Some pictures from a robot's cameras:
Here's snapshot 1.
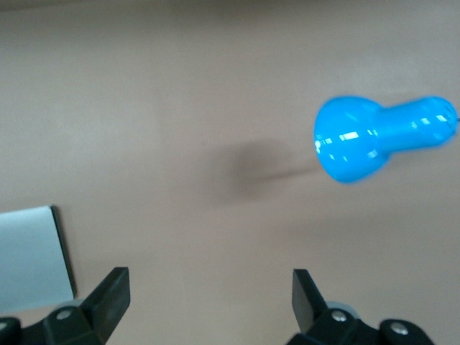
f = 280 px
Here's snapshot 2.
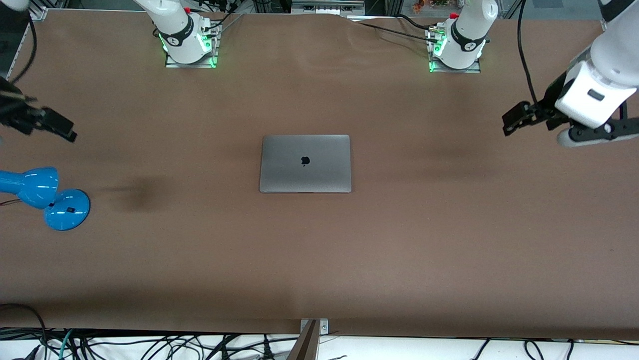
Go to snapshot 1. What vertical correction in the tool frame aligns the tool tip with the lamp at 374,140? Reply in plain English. Moving 0.079 m up aligns it.
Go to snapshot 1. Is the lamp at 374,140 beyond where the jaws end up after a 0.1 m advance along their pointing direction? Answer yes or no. Yes.
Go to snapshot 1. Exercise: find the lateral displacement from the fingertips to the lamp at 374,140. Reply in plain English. Best guess: 0.173 m to the right.
